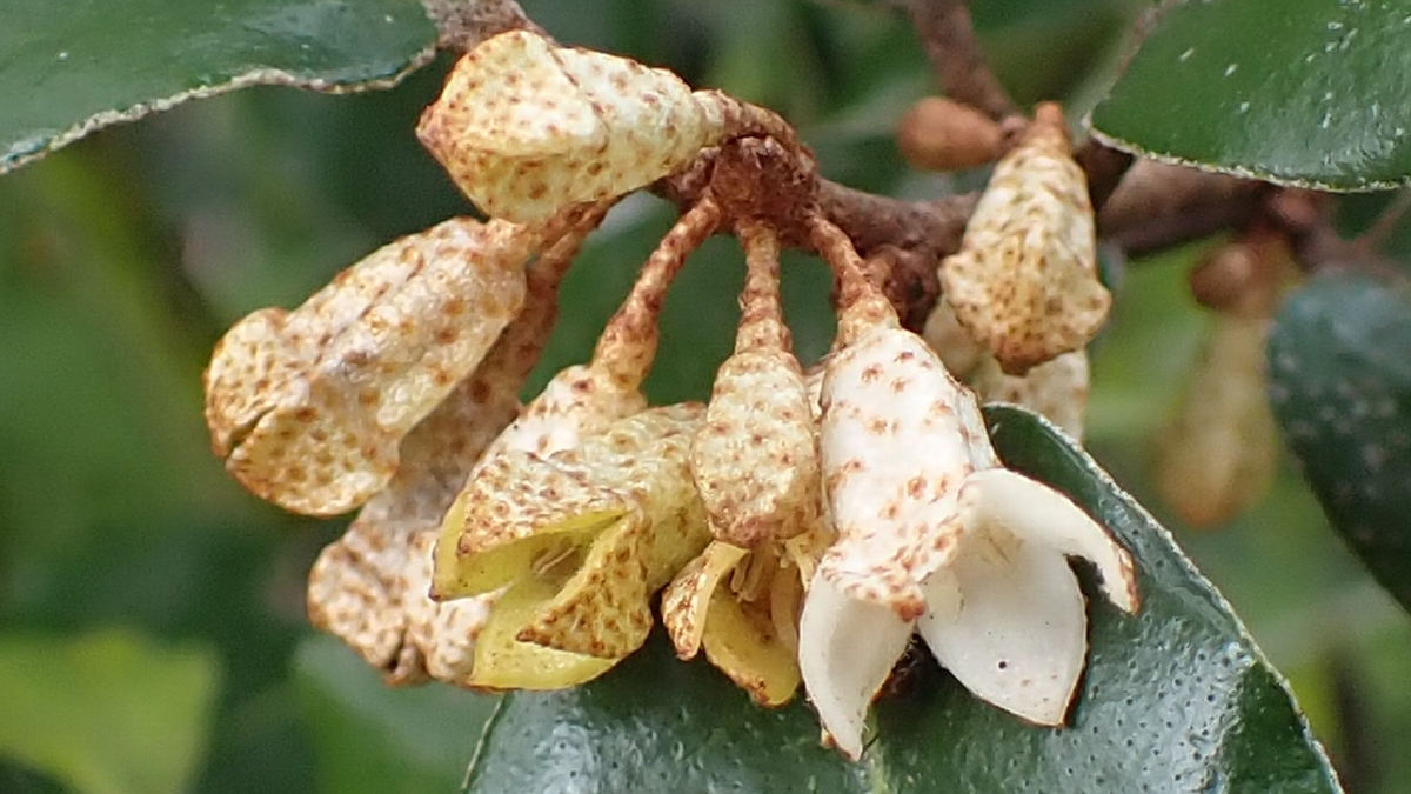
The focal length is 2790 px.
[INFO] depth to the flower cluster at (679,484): 75 mm.
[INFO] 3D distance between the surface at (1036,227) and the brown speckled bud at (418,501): 20 mm.
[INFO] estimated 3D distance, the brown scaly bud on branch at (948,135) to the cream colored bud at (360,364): 24 mm.
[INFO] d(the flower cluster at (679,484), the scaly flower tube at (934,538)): 8 mm.
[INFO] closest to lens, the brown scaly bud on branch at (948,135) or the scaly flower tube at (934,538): The scaly flower tube.
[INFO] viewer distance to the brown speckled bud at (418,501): 84 mm.
